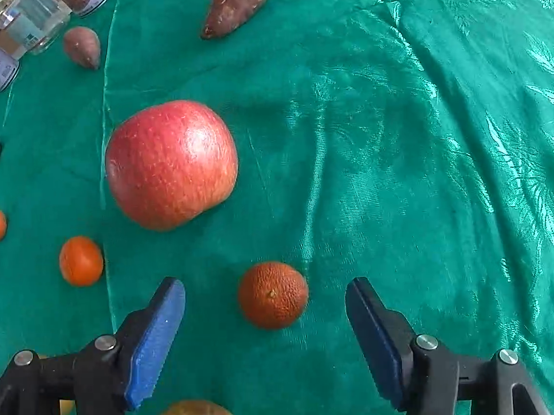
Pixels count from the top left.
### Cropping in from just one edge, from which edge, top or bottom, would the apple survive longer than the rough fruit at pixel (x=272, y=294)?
bottom

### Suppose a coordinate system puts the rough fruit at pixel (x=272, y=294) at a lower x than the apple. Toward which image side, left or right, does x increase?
left

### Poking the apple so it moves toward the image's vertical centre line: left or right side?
left

